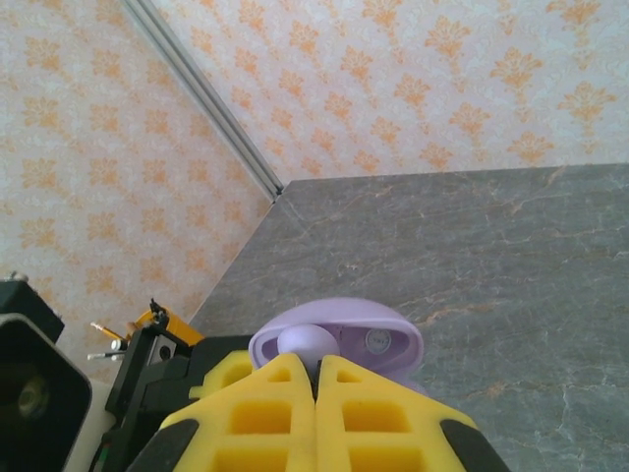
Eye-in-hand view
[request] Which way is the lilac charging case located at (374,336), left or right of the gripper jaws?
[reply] right
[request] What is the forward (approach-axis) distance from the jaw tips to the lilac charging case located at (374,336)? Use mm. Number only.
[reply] 14
